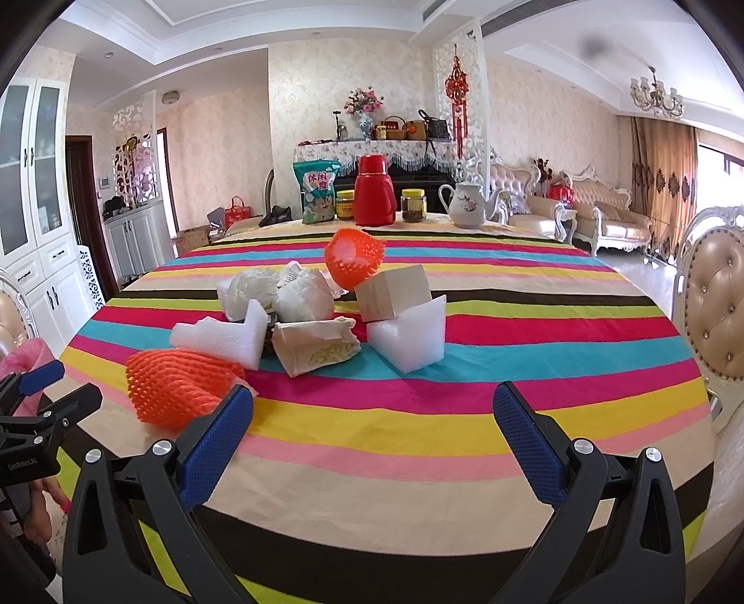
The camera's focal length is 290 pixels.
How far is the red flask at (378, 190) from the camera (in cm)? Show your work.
Actual size ≈ 12.7 cm
Edge pixels: (354, 190), (394, 190)
Apparent size = 394 − 354 = 40 px
Distance from the camera = focal length × actual size ÷ apparent size = 290 × 12.7 ÷ 40 = 92.1 cm
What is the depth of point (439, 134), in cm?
245.1
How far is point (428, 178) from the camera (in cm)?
258.3
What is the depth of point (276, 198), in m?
2.75
